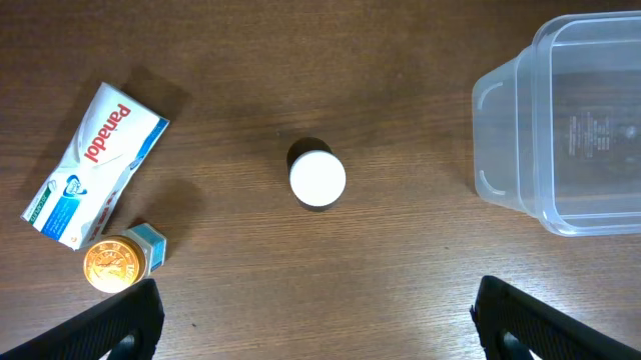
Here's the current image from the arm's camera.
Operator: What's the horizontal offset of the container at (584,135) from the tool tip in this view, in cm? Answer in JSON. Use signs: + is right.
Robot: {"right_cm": 24.3}
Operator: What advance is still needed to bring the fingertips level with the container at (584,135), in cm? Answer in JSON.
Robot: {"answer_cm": 21.5}
